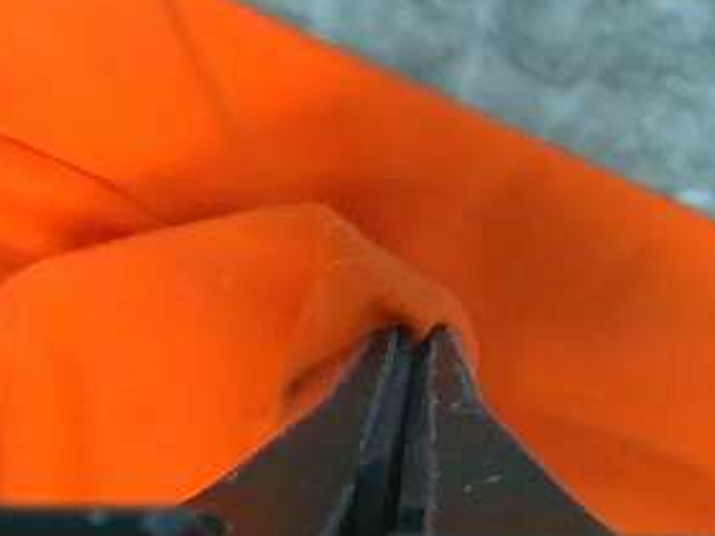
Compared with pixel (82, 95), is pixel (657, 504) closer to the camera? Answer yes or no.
no
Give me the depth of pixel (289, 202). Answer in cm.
20.8
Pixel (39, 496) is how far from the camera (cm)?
20.2
